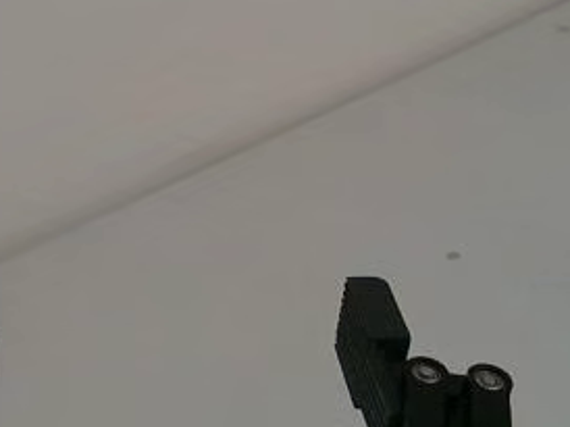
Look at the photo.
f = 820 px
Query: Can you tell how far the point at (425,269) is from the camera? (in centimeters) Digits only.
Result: 40.3
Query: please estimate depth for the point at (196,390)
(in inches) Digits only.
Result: 13.8
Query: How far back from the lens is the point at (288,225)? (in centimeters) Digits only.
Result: 44.0
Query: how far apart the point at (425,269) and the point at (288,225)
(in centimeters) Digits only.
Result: 7.6
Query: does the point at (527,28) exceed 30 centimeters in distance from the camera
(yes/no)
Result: Yes.
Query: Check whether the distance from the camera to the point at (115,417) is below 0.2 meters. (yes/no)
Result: No.
